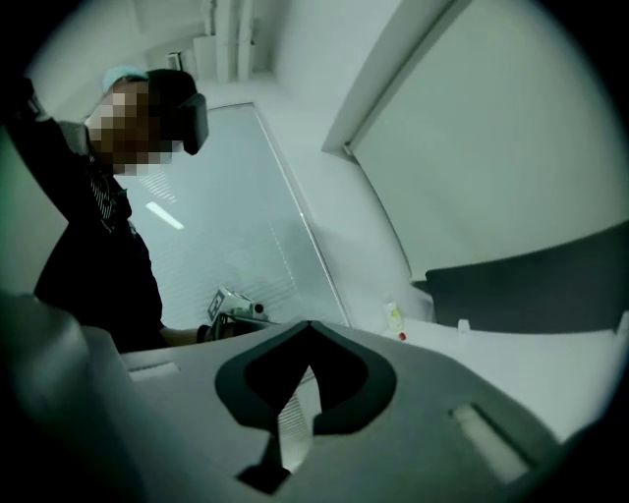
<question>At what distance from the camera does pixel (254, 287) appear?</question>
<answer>about 21.8 inches</answer>
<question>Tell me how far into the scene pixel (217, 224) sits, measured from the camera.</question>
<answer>about 21.8 inches</answer>
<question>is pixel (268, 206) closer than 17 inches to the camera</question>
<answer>no</answer>
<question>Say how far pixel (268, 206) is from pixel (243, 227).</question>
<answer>about 5.7 inches</answer>
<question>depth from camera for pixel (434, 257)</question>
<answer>about 21.6 inches</answer>
